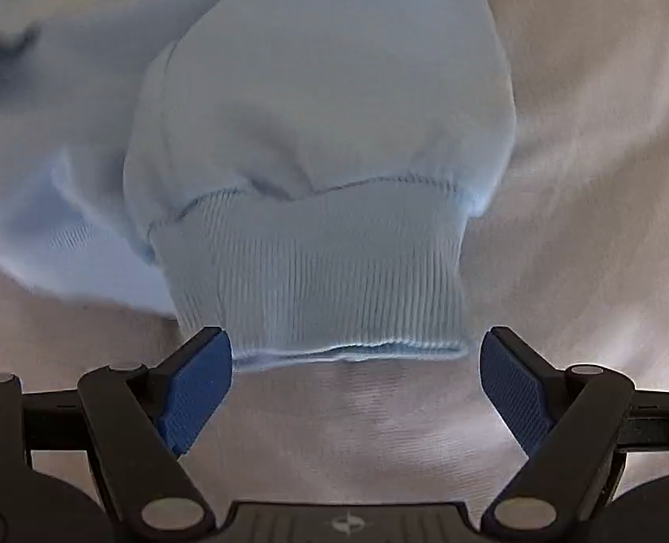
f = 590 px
### What's farther from the viewpoint: the spot at (95, 306) or the spot at (562, 218)?
the spot at (95, 306)

### Calculate the distance from the spot at (600, 145) to the spot at (95, 306).
around 32.9 cm

### Depth of the spot at (600, 145) from the viewer?
around 31.6 cm

### Based on this photo, what's the distance between the spot at (635, 306) and the spot at (416, 401)?
around 13.1 cm

### What is the depth value of the spot at (635, 306)?
around 29.8 cm

### Find the distance between the spot at (632, 302) and the camera.
around 29.9 cm

### Depth to the spot at (598, 329), please.
around 30.2 cm

